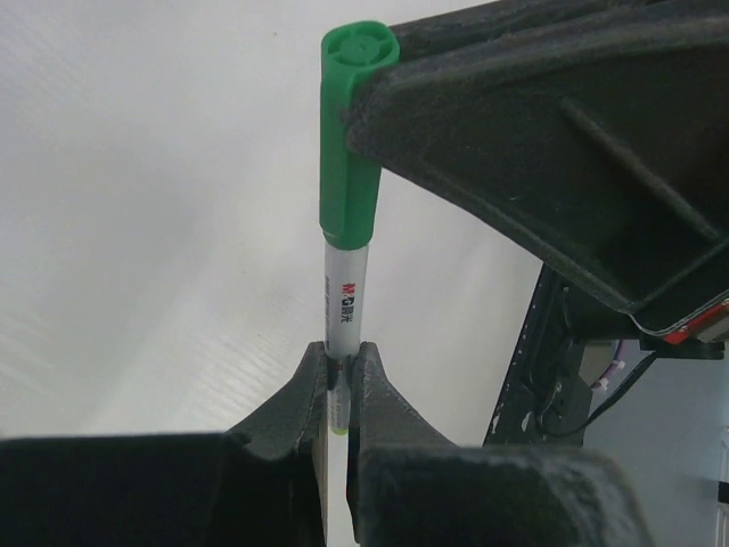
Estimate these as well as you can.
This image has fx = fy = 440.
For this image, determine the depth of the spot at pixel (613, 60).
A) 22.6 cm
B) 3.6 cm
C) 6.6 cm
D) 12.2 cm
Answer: C
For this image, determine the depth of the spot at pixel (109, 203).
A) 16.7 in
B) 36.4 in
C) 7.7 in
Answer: C
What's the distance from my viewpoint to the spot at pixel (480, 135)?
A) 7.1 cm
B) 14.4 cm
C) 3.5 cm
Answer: A
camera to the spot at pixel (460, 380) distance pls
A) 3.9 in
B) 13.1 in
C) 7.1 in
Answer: B
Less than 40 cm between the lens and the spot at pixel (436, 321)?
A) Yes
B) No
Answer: A
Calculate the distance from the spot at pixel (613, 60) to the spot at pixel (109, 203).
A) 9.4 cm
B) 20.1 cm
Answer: B
